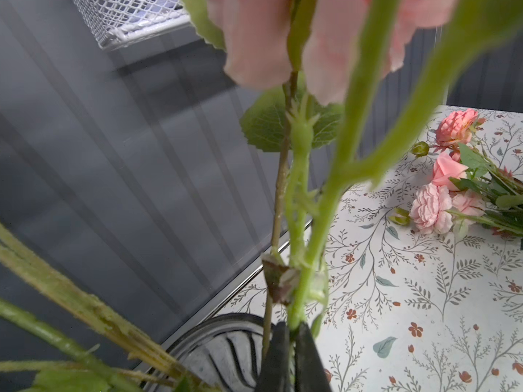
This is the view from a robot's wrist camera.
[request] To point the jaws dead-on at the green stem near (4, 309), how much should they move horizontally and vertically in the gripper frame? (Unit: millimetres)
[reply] left: 121 millimetres and up: 1 millimetre
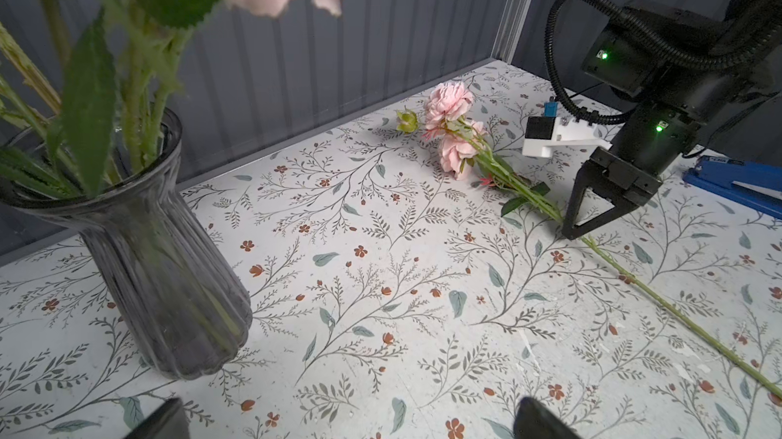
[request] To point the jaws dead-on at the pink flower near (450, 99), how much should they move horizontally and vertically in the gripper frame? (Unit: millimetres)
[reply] right: 141 millimetres and up: 23 millimetres
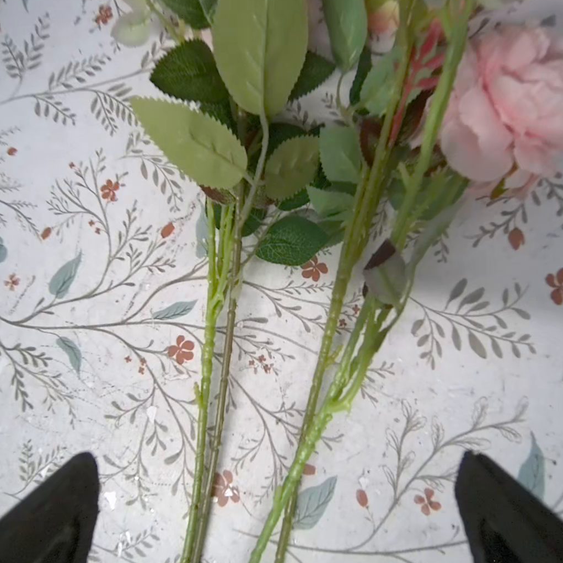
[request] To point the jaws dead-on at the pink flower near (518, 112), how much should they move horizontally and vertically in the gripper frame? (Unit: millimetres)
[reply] right: 103 millimetres and up: 70 millimetres
